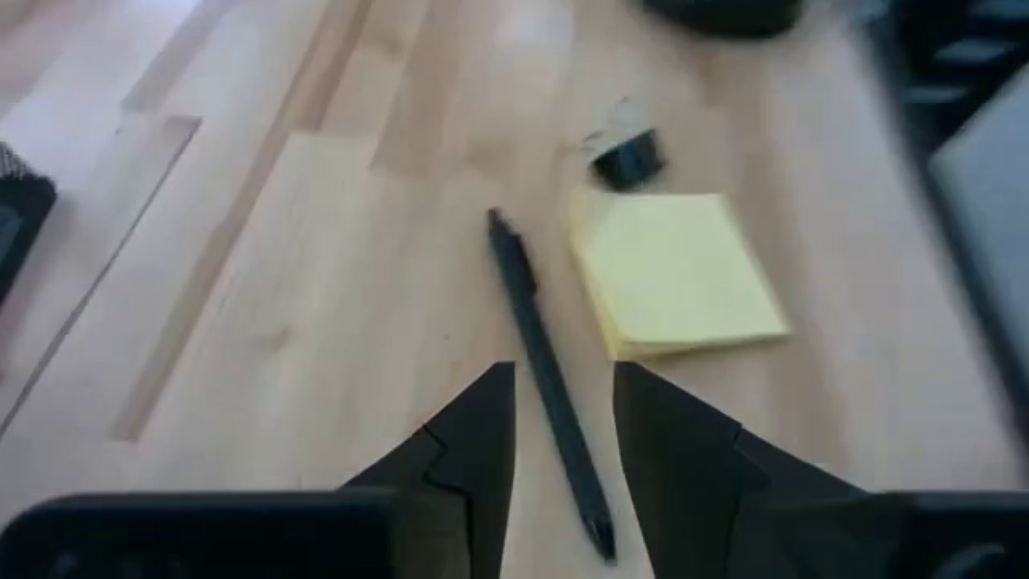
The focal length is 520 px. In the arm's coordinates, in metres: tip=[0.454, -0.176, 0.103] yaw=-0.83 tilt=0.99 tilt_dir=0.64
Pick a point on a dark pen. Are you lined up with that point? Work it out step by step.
Dark pen: pixel (547, 386)
Going straight down, the gripper lands at: (511, 499)
Error right in the image ~ 0.012 m
Error up in the image ~ 0.039 m
Image right, in the arm's axes = (cos(yaw), sin(yaw)) = (cos(-0.83), sin(-0.83)) = (0.675, -0.738)
Image up, in the arm's axes = (-sin(yaw), cos(yaw)) = (0.738, 0.675)
Move = error right * image right + error up * image up = 0.012 * (0.675, -0.738) + 0.039 * (0.738, 0.675) = (0.037, 0.017) m
Target = tip + move = (0.454, -0.176) + (0.037, 0.017) = (0.491, -0.159) m
Length of the move = sqrt(0.037**2 + 0.017**2) = 0.041 m
Lined up (within 0.02 m)? 0.041 >= 0.02, so no
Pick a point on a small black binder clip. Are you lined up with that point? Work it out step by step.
Small black binder clip: pixel (626, 158)
Going straight down, the gripper lands at: (511, 499)
Error right in the image ~ 0.052 m
Error up in the image ~ 0.154 m
Image right, in the arm's axes = (cos(yaw), sin(yaw)) = (cos(-0.83), sin(-0.83)) = (0.675, -0.738)
Image up, in the arm's axes = (-sin(yaw), cos(yaw)) = (0.738, 0.675)
Move = error right * image right + error up * image up = 0.052 * (0.675, -0.738) + 0.154 * (0.738, 0.675) = (0.149, 0.066) m
Target = tip + move = (0.454, -0.176) + (0.149, 0.066) = (0.603, -0.110) m
Length of the move = sqrt(0.149**2 + 0.066**2) = 0.163 m
Lined up (within 0.02 m)? 0.163 >= 0.02, so no
